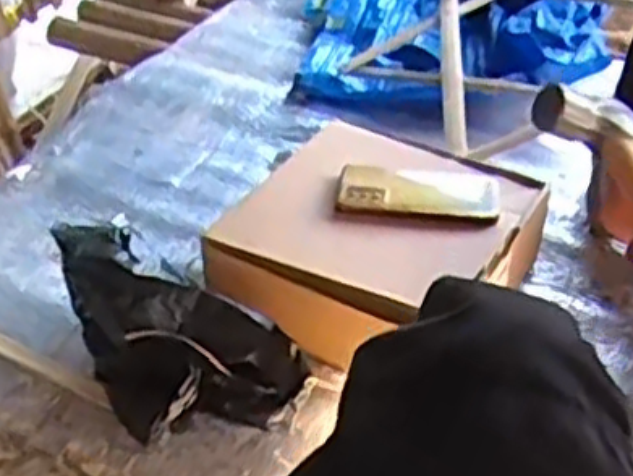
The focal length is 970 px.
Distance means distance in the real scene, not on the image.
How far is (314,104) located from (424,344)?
80.0cm

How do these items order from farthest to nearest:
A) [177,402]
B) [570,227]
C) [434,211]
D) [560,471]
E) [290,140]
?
[290,140]
[570,227]
[434,211]
[177,402]
[560,471]

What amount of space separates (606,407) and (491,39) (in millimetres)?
913

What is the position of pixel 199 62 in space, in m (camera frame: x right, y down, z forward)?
(-0.158, -0.241, 1.385)

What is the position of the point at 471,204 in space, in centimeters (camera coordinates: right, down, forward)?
(15.3, -3.3, 94.8)

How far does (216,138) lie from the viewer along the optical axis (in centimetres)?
121.8

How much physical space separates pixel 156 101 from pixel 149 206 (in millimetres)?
235

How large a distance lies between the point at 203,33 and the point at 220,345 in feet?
2.336

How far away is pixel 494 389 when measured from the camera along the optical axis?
47.8 cm

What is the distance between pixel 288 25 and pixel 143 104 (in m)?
0.290

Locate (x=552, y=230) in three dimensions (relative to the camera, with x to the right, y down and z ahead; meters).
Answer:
(0.268, -0.009, 1.082)

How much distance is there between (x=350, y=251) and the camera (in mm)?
892

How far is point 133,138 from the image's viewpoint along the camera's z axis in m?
1.210

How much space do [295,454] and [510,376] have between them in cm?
37.4

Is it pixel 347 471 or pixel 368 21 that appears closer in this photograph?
pixel 347 471

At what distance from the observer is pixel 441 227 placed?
36.44 inches

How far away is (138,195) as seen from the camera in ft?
3.664

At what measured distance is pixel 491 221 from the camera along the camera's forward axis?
0.943 meters

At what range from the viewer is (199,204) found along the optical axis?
1.107 meters

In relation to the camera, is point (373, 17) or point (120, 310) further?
point (373, 17)

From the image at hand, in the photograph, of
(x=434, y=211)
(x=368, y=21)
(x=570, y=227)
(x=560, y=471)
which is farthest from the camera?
(x=368, y=21)

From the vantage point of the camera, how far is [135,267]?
88.4 centimetres

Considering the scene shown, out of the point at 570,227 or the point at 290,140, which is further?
the point at 290,140
